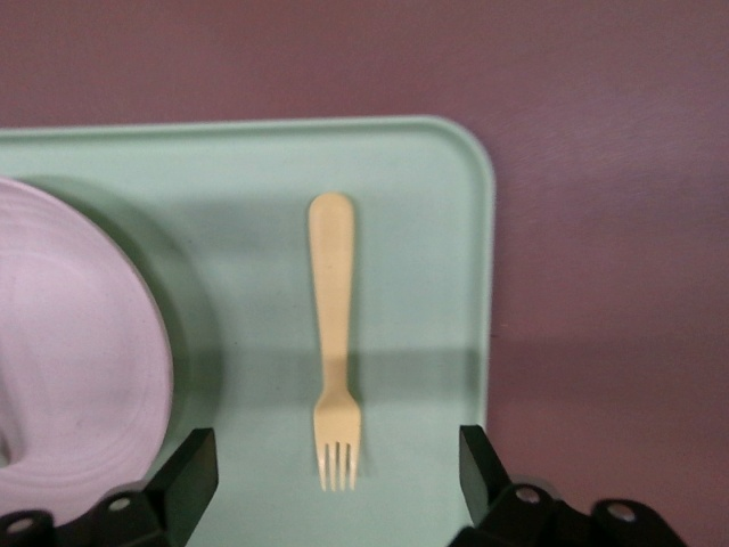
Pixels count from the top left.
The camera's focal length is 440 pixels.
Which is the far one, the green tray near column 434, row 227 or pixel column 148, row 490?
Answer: the green tray near column 434, row 227
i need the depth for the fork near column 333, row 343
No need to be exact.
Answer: 23 cm
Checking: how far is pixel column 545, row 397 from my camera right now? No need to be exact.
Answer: 24 cm
